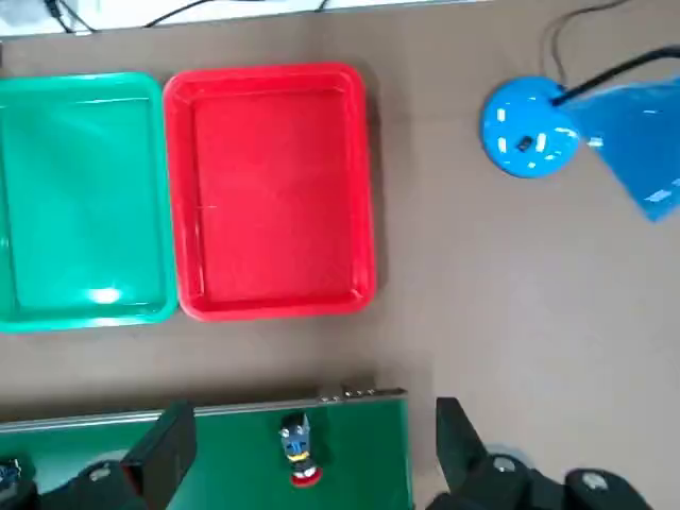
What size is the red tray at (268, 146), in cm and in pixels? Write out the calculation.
Real size ≈ 32.8 cm
Edge pixels: (262, 66), (277, 316)
Apparent size = √((277 - 262)² + (316 - 66)²) = 250 px
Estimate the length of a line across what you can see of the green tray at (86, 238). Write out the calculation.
Real size ≈ 32.7 cm
Edge pixels: (76, 76), (89, 325)
Apparent size = √((89 - 76)² + (325 - 76)²) = 249 px
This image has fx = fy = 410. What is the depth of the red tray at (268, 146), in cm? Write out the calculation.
Distance = focal length · real size / apparent size = 410 · 32.8 / 250 = 53.8 cm
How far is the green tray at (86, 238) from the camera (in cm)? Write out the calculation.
Distance = focal length · real size / apparent size = 410 · 32.7 / 249 = 53.8 cm
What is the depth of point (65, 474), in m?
0.51
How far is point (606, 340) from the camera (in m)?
0.59
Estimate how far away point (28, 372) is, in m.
0.58
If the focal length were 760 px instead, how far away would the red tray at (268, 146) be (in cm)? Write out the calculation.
Distance = focal length · real size / apparent size = 760 · 32.8 / 250 = 99.7 cm
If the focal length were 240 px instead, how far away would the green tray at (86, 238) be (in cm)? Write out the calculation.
Distance = focal length · real size / apparent size = 240 · 32.7 / 249 = 31.5 cm
